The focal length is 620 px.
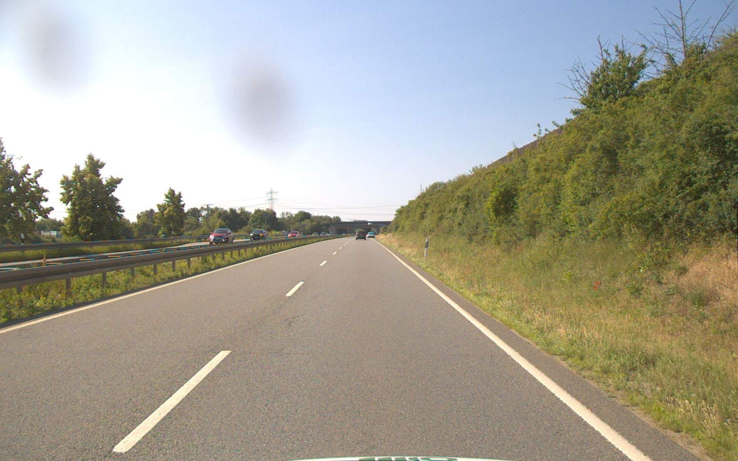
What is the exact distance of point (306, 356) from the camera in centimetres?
739

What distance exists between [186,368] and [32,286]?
6.69 metres

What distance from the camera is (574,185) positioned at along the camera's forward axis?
20430mm

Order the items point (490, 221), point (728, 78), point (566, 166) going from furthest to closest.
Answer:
point (490, 221), point (566, 166), point (728, 78)

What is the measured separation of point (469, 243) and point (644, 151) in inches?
797

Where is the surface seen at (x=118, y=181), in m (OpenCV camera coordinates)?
(-22.06, -3.72, 53.31)

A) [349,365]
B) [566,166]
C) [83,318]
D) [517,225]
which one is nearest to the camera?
[349,365]

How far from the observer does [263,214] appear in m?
52.0

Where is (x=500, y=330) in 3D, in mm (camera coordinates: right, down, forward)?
(1911, 1500, 9444)

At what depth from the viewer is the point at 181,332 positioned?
29.8ft

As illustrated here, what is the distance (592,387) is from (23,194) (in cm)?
3838

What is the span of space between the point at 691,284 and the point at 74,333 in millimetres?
10092

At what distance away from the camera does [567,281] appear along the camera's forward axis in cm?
1592

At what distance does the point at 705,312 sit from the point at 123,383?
856 cm

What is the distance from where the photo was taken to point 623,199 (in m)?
14.1

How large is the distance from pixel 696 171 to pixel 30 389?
1270cm

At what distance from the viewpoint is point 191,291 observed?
15207 mm

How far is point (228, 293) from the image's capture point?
14952mm

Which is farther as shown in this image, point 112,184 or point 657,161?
point 112,184

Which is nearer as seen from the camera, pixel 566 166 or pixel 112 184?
pixel 566 166

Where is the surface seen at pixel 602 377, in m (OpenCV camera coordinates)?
(2.33, 1.47, 6.34)

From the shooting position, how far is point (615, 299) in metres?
12.8

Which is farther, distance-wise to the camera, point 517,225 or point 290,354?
point 517,225
